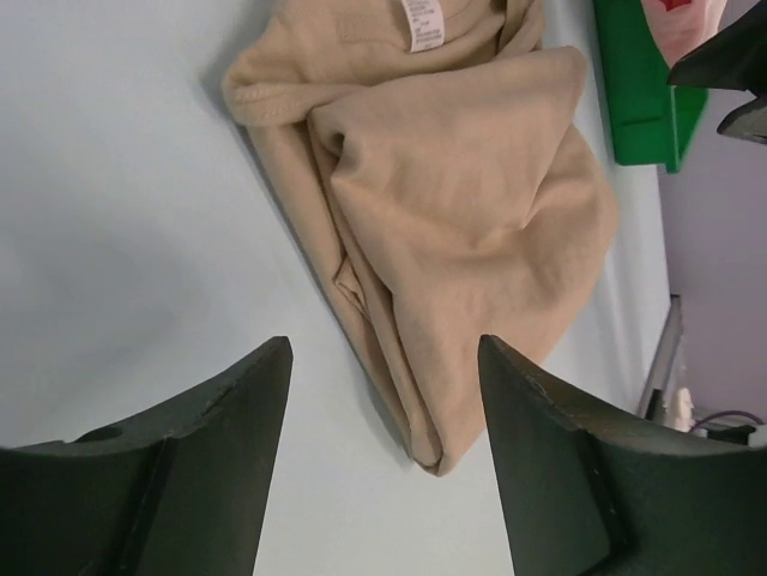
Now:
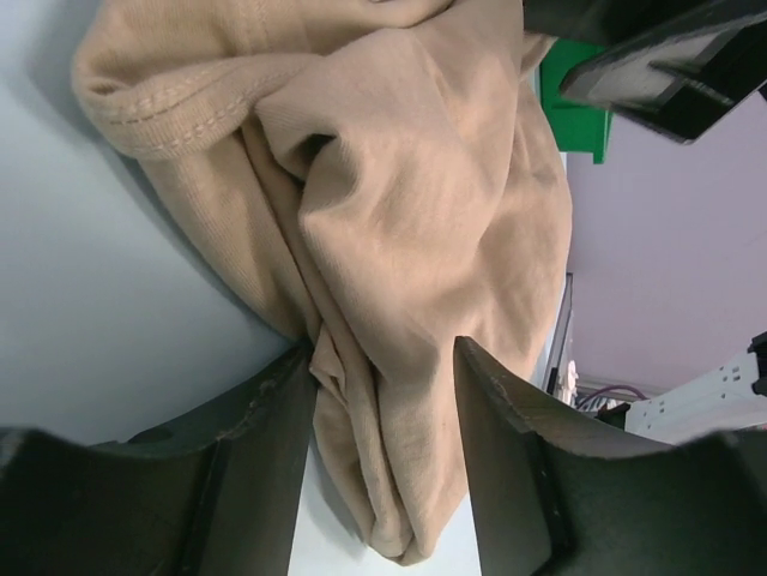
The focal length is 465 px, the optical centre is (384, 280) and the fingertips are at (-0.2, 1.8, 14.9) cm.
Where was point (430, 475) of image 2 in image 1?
[442, 380]
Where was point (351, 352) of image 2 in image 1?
[372, 274]
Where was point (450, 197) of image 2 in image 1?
[452, 188]
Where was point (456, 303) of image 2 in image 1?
[473, 262]
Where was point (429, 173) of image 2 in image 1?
[427, 168]
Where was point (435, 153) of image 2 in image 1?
[432, 156]
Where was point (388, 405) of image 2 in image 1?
[402, 317]
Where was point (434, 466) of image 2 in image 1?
[445, 373]
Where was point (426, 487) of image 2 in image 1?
[439, 390]
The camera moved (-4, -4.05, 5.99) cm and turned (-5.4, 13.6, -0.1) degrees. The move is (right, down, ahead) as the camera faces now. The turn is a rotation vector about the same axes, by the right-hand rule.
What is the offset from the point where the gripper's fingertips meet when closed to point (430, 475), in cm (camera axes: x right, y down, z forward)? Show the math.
Match in image 1: (442, 380)
Lens distortion: small
With the camera's turn undone = (442, 380) rotated by (5.4, -13.6, 0.1) degrees = (331, 335)
Parallax in y = 335 - 475 = -140 px
Pixels from centre = 335 - 280 = 55 px
Depth = (focal length × move down - pixels from centre × move ahead) / parallax = (465 × (-4.05) - 55 × 5.99) / (-140) = (-1883.25 - 329.45) / (-140) = -2212.7 / (-140) = 15.8 cm
Right of the camera = (x - centre x) × depth / focal length = (430 - 384) × 15.8 / 465 = 1.6 cm
Down from the camera = (y - centre y) × depth / focal length = (475 - 280) × 15.8 / 465 = 6.6 cm
From the fingertips = (right, down, depth) - fingertips = (1.6, 6.6, 15.8) - (-0.2, 1.8, 14.9) = (1.8, 4.8, 0.9) cm
Would closing now pinch that exact spot? no
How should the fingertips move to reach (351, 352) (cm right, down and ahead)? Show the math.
Match in image 1: (372, 274)
Lens distortion: small
With the camera's turn undone = (372, 274) rotated by (5.4, -13.6, 0.1) degrees = (258, 229)
Parallax in y = 229 - 352 = -123 px
Pixels from centre = 229 - 280 = -51 px
Depth = (focal length × move down - pixels from centre × move ahead) / parallax = (465 × (-4.05) - (-51) × 5.99) / (-123) = (-1883.25 - (-305.49)) / (-123) = -1577.76 / (-123) = 12.8 cm
Right of the camera = (x - centre x) × depth / focal length = (351 - 384) × 12.8 / 465 = -0.9 cm
Down from the camera = (y - centre y) × depth / focal length = (352 - 280) × 12.8 / 465 = 2.0 cm
From the fingertips = (right, down, depth) - fingertips = (-0.9, 2.0, 12.8) - (-0.2, 1.8, 14.9) = (-0.7, 0.2, -2.1) cm
Would closing now pinch that exact spot? maybe
